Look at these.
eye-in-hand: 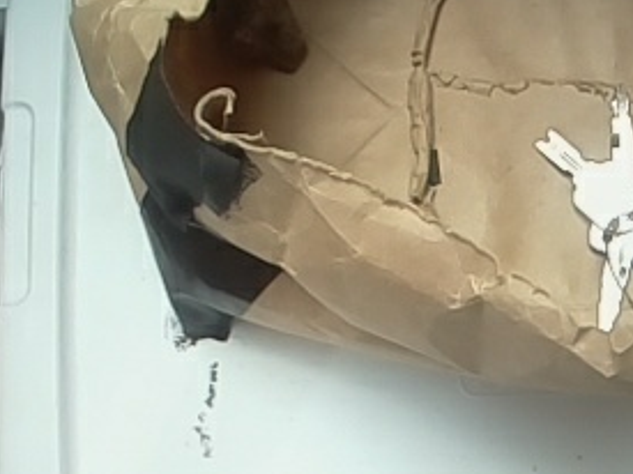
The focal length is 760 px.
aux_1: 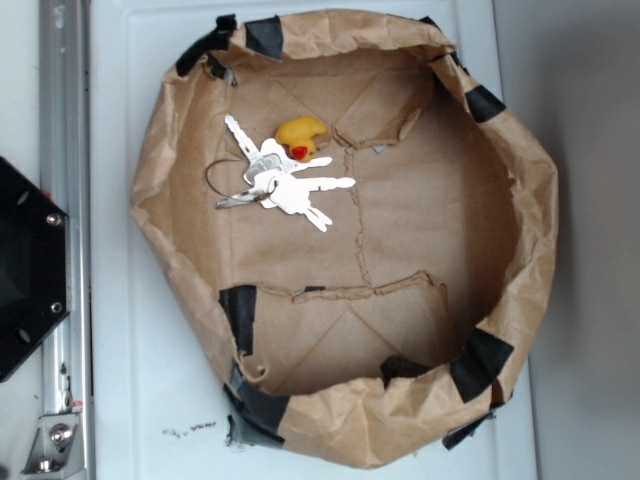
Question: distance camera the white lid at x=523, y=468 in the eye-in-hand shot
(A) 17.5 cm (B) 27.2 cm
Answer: B

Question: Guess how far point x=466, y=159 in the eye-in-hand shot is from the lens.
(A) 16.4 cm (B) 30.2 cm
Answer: B

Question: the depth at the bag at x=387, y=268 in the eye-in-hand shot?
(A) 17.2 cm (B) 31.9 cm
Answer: A

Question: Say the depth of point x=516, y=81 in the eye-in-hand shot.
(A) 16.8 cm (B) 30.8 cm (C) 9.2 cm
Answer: B

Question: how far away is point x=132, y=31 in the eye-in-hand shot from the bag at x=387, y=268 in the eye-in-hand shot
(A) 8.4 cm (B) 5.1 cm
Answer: A

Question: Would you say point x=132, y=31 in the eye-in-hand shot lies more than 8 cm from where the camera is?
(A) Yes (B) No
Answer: A

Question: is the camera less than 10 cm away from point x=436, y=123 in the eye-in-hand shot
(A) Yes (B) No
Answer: B

